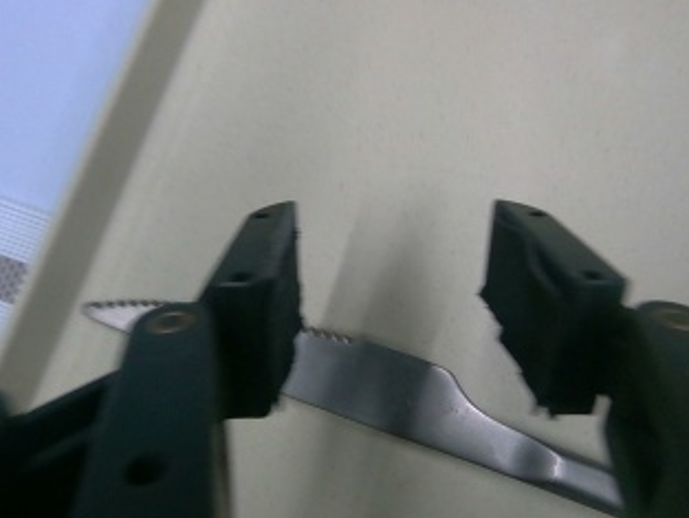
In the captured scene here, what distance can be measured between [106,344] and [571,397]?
113 millimetres

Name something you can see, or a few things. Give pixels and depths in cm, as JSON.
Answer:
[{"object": "knife", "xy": [390, 395], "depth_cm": 12.7}]

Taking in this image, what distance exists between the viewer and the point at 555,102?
0.455 feet

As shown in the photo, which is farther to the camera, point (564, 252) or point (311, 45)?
point (311, 45)

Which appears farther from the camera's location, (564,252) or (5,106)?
(5,106)

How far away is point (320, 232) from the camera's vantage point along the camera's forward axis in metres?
0.133

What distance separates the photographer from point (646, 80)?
14.0cm

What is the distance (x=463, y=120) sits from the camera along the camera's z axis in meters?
0.137

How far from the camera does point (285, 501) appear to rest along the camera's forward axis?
0.406 ft

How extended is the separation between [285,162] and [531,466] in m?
0.107

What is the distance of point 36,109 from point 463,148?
12.4 cm

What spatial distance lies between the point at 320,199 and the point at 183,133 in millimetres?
43

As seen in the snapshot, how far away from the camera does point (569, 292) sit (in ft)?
0.238

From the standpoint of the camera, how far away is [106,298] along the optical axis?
0.422ft

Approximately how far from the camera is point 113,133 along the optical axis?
0.125 m

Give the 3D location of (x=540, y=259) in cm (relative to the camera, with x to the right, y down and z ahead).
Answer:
(3.4, 0.0, 8.1)

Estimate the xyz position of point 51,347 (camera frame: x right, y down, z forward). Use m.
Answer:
(-0.075, 0.023, 0.125)
